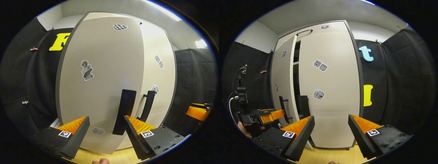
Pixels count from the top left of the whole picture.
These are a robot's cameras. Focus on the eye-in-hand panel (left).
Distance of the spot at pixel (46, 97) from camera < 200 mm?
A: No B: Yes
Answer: A
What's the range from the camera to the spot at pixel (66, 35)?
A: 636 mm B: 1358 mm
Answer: A
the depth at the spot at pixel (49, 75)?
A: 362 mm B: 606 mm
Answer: B
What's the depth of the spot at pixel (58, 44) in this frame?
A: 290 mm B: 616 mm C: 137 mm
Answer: B
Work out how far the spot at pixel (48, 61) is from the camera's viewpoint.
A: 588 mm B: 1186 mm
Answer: A
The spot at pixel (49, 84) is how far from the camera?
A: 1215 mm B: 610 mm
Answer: B
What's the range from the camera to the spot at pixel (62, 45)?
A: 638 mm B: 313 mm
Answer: A
